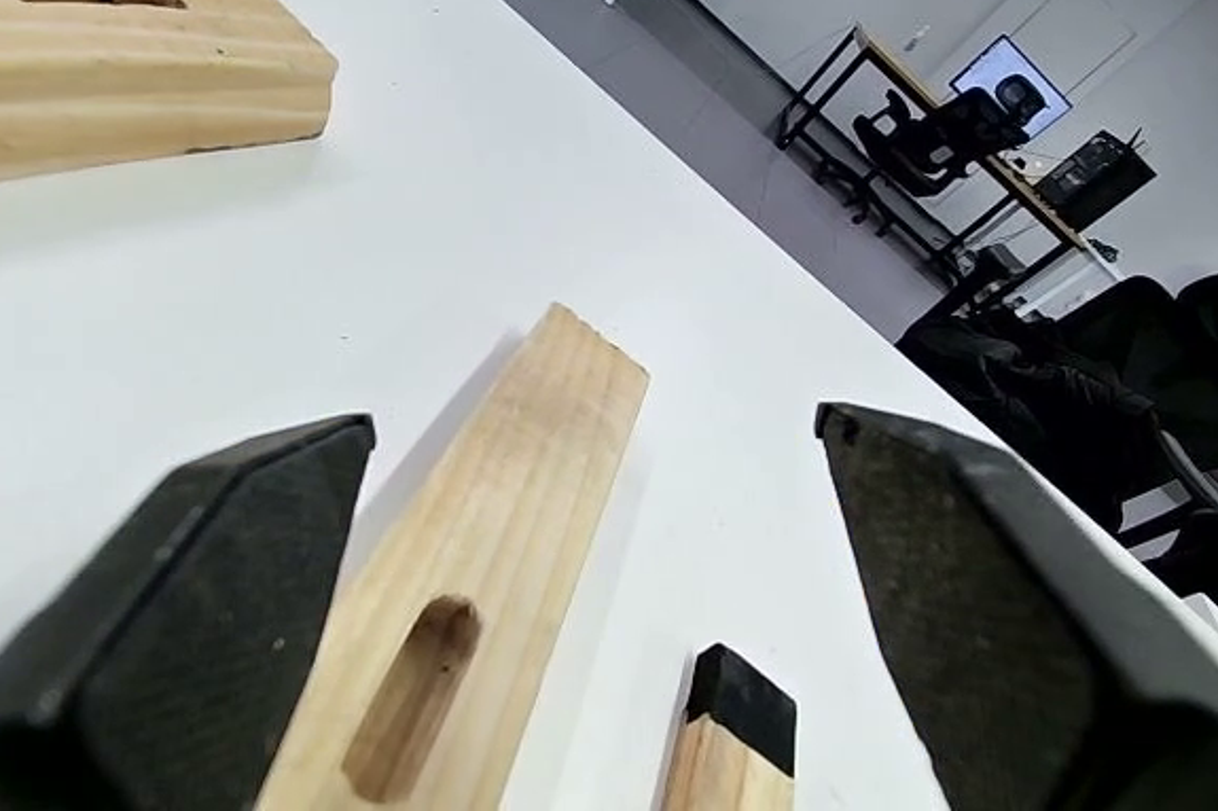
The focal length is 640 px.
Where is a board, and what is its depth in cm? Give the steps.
Pixel: (439, 636)
Opposite edges: (379, 544), (561, 613)
Apparent size = √((561 − 379)² + (613 − 544)²) = 195 px
Actual size ≈ 3.7 cm
Depth = focal length × actual size / apparent size = 640 × 3.7 / 195 = 12.1 cm
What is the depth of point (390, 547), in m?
0.115
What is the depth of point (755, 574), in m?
0.200
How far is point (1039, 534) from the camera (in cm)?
6.0
